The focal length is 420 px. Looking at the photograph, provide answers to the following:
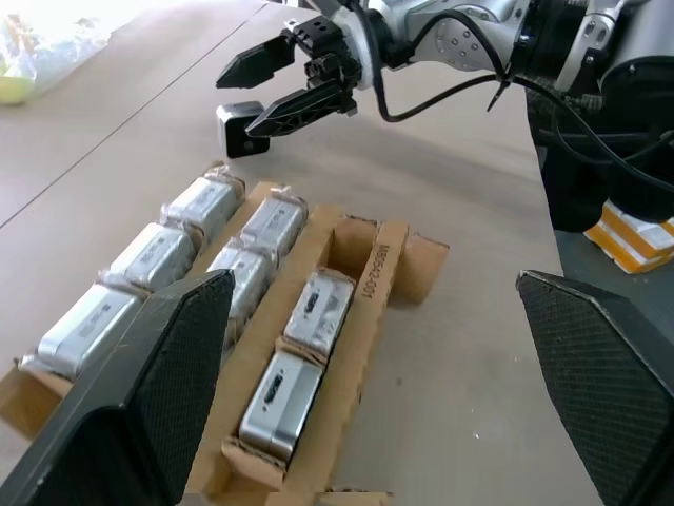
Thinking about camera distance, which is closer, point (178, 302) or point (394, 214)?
point (178, 302)

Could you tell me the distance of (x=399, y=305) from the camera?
262mm

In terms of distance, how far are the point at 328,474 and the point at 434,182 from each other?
26.2 centimetres

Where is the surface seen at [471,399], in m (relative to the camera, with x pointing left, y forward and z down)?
(-0.072, 0.222, 0.077)

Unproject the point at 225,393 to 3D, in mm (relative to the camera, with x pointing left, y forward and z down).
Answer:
(47, 177, 59)

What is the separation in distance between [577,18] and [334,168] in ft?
0.639

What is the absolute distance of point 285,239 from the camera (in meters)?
0.232

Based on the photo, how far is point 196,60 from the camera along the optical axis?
0.446 meters

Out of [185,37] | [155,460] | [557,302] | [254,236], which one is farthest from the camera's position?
[185,37]

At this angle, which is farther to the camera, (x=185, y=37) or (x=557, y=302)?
(x=185, y=37)

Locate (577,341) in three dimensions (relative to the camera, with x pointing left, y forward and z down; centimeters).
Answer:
(-4.5, 7.7, 1.6)

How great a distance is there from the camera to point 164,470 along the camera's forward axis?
0.211ft

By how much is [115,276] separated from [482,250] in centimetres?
24.1

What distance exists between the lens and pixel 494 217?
0.338 m

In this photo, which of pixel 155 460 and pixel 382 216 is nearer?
pixel 155 460

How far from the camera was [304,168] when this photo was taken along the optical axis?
0.343 meters

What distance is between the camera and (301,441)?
0.168 meters

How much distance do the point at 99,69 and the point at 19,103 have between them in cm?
8.6

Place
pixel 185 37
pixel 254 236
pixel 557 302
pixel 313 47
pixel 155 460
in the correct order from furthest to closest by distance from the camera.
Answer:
pixel 185 37
pixel 313 47
pixel 254 236
pixel 557 302
pixel 155 460

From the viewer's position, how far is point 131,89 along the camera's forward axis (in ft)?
1.273

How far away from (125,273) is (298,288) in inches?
3.33

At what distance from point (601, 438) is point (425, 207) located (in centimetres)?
27.4

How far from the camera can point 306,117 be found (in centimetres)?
31.6
